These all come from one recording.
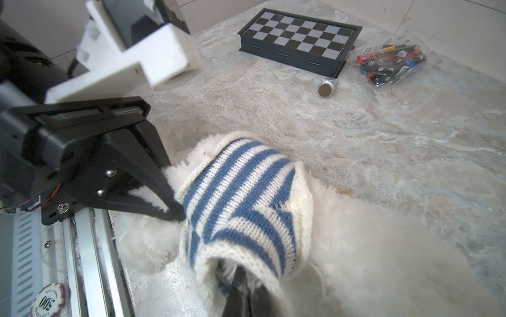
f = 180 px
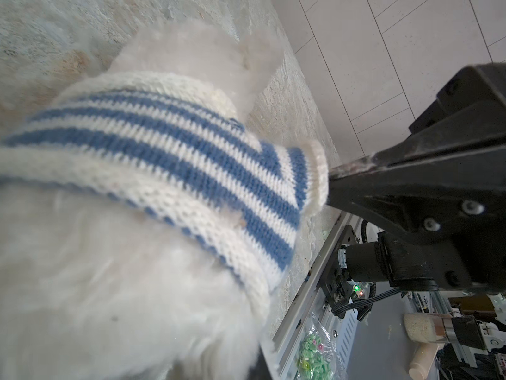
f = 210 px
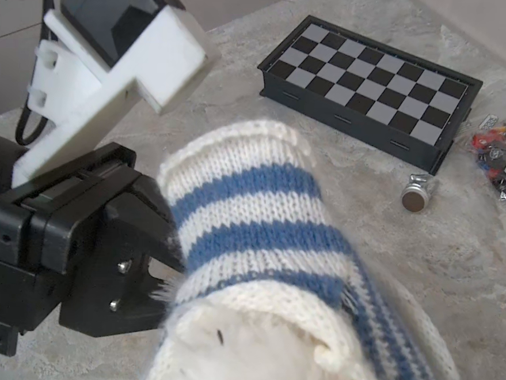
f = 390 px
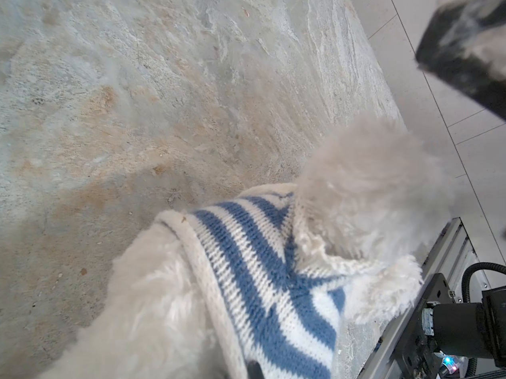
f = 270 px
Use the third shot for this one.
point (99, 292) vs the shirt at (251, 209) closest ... the shirt at (251, 209)
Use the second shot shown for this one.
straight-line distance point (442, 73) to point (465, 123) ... 22.3 inches
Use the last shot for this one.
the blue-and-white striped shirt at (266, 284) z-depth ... 3.6 inches
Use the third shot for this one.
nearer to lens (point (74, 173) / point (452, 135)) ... point (74, 173)
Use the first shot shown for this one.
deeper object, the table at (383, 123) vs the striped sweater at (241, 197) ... the table
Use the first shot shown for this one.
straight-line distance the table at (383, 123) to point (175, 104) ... 16.1 inches
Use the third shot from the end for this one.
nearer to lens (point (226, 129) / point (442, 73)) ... point (226, 129)
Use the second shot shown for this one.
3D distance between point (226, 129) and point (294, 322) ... 10.8 inches
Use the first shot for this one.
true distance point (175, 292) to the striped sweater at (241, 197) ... 7.5 inches
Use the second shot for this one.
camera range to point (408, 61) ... 21.6 inches
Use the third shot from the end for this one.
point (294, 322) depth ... 10.8 inches
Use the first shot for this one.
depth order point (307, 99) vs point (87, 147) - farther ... point (307, 99)
